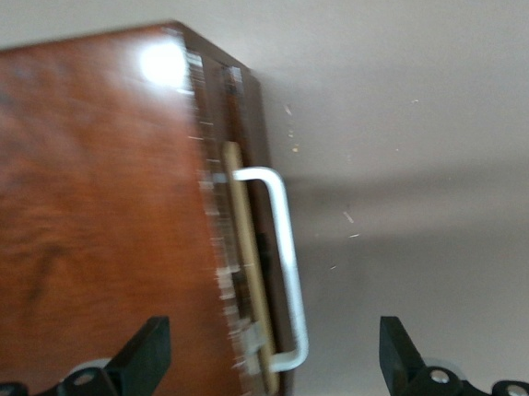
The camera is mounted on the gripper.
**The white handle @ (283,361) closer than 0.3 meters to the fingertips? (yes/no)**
Yes.

